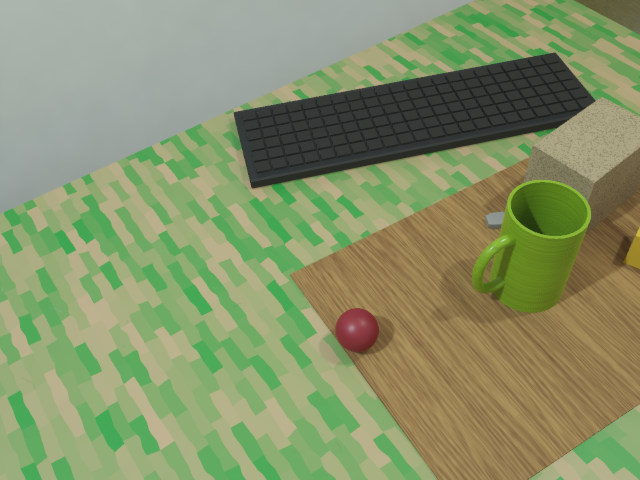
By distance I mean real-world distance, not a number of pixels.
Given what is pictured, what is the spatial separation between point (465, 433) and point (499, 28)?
2.044ft

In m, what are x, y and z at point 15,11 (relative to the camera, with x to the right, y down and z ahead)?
(-0.333, -0.250, 0.736)

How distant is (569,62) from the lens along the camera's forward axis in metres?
0.898

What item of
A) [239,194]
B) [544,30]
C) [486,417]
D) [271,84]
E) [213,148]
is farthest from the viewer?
[271,84]

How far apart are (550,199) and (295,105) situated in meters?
0.354

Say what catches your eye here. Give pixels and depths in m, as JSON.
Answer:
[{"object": "box", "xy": [592, 157], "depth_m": 0.642}, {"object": "ball", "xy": [357, 330], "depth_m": 0.593}]

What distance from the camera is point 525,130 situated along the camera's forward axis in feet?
2.631

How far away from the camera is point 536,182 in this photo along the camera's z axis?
0.602 metres

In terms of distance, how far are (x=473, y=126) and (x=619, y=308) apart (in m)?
0.274

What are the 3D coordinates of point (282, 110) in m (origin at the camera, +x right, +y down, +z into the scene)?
(-0.046, -0.160, 0.833)

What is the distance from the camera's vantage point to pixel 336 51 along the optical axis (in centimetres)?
105.4

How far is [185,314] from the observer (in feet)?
2.165

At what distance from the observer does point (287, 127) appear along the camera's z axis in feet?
2.663

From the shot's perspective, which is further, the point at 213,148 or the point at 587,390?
the point at 213,148

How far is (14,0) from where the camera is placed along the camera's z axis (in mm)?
729

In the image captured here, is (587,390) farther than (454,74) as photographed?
No

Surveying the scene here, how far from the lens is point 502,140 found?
0.804 m

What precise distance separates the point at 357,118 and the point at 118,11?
1.028 feet
